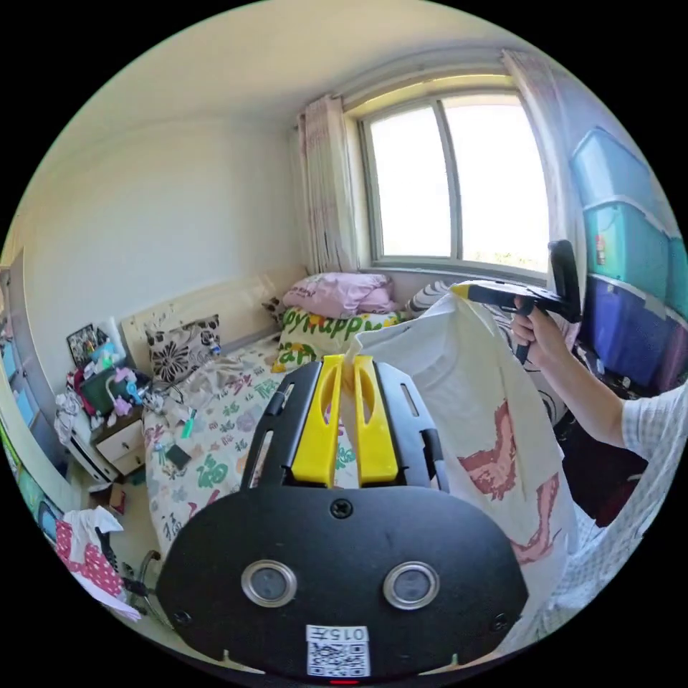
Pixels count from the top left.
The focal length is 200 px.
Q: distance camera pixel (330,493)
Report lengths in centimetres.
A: 5.1 cm or so.
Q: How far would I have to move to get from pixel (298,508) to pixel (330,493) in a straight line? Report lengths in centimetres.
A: Close to 1.1 cm.
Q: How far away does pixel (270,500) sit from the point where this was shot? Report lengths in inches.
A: It's 1.9 in away.
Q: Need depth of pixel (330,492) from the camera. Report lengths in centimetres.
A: Close to 5.1 cm.
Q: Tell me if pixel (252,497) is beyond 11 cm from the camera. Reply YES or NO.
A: NO
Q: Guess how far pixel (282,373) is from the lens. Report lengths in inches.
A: The depth is 53.6 in.
